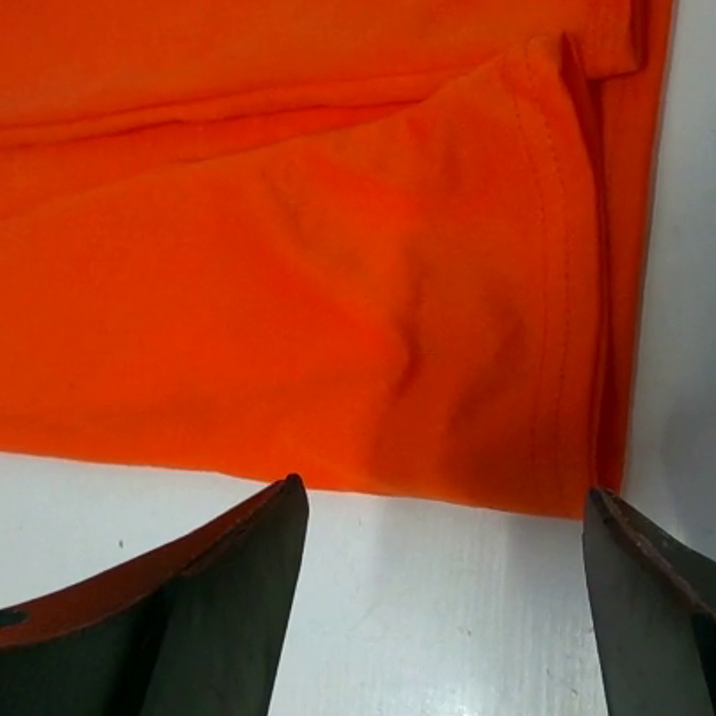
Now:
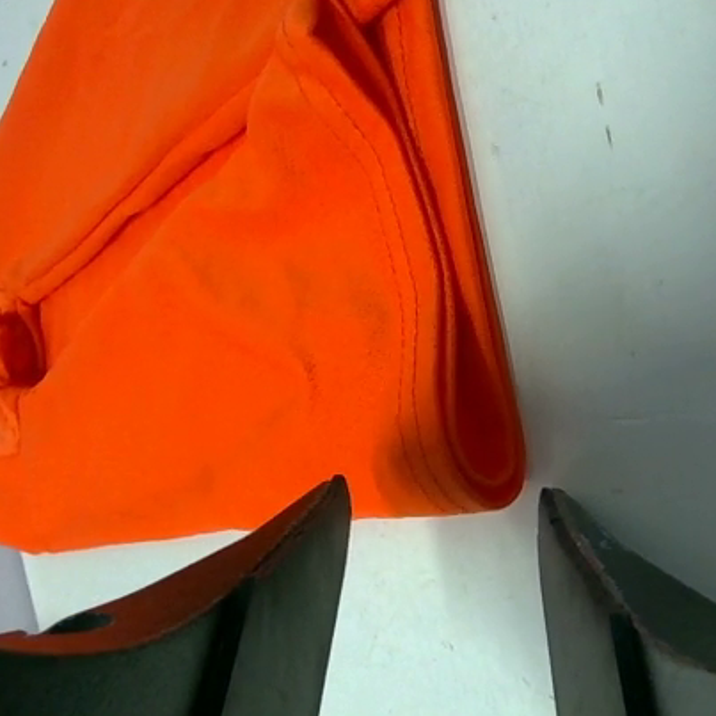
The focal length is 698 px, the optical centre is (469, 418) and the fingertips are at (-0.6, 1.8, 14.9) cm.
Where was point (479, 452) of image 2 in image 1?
[603, 473]
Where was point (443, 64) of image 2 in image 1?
[649, 143]
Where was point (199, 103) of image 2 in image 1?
[353, 62]
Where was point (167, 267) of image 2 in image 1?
[245, 194]
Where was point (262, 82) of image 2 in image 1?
[462, 83]
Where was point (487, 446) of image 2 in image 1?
[606, 470]
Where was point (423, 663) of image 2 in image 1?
[426, 643]
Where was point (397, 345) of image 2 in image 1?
[534, 363]
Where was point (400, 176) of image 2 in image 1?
[586, 221]
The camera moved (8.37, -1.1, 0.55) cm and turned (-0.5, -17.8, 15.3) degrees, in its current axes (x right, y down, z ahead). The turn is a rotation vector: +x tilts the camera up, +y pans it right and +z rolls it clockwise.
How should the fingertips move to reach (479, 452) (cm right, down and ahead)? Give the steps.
Match in image 1: (603, 473)
Lens distortion: small
Corrected for the turn = (603, 473) rotated by (0.5, 17.8, -15.3) degrees = (859, 400)
Shift in x = 859 - 479 = 380 px
Pixels from centre = 859 - 469 = 390 px
Depth = (focal length * move right - pixels from centre * move ahead) / shift = (698 * 8.37 - 390 * 0.55) / 380 = (5842.26 - 214.5) / 380 = 5627.76 / 380 = 14.8 cm
Right of the camera = (x - centre x) * depth / focal length = (479 - 469) * 14.8 / 698 = 0.2 cm
Down from the camera = (y - centre y) * depth / focal length = (452 - 418) * 14.8 / 698 = 0.7 cm
Offset = (right, down, depth) - fingertips = (0.2, 0.7, 14.8) - (-0.6, 1.8, 14.9) = (0.8, -1.1, -0.1) cm
If I closed now, would that point be between the fingertips? maybe
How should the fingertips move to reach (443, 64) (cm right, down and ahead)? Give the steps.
Match in image 1: (649, 143)
Lens distortion: small
Corrected for the turn = (649, 143) rotated by (0.5, 17.8, -15.3) degrees = (811, 28)
Shift in x = 811 - 443 = 368 px
Pixels from centre = 811 - 469 = 342 px
Depth = (focal length * move right - pixels from centre * move ahead) / shift = (698 * 8.37 - 342 * 0.55) / 368 = (5842.26 - 188.1) / 368 = 5654.16 / 368 = 15.4 cm
Right of the camera = (x - centre x) * depth / focal length = (443 - 469) * 15.4 / 698 = -0.6 cm
Down from the camera = (y - centre y) * depth / focal length = (64 - 418) * 15.4 / 698 = -7.8 cm
Offset = (right, down, depth) - fingertips = (-0.6, -7.8, 15.4) - (-0.6, 1.8, 14.9) = (0.0, -9.6, 0.5) cm
If I closed now, would that point be between the fingertips? no
